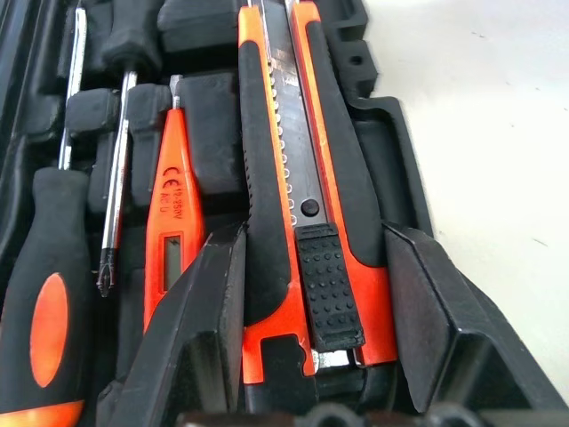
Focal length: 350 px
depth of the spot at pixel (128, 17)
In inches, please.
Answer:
5.5 in
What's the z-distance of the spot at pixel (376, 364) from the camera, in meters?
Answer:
0.089 m
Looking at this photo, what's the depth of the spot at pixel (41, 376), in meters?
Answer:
0.088 m
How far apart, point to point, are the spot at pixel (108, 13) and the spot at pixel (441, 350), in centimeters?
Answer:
17.6 cm
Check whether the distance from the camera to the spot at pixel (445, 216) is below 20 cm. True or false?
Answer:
true
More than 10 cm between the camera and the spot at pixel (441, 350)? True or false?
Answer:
false
